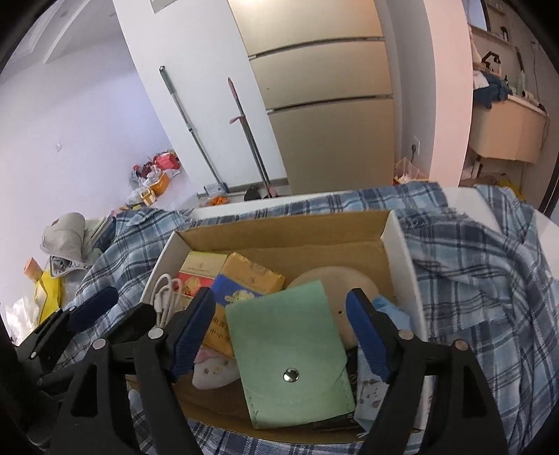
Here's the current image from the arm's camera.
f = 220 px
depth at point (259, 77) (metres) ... 0.67
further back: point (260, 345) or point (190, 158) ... point (190, 158)
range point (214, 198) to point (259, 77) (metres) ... 1.20
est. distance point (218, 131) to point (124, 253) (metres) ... 1.34
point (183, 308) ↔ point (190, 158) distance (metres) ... 1.64
